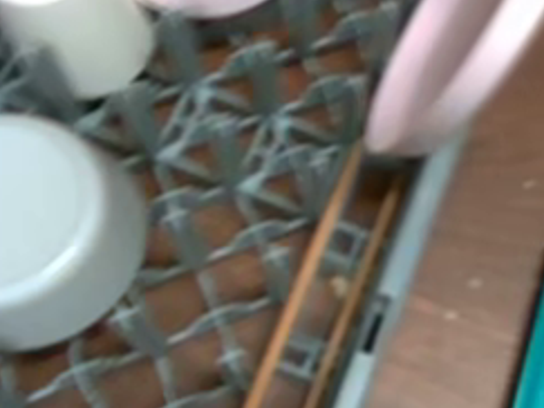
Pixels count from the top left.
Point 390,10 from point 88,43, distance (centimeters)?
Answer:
18.2 centimeters
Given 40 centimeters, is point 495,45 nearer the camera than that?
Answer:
Yes
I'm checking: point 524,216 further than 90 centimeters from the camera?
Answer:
No
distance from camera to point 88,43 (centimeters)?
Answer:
42.2 centimeters
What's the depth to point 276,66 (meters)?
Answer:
0.490 meters
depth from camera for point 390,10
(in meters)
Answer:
0.469 meters
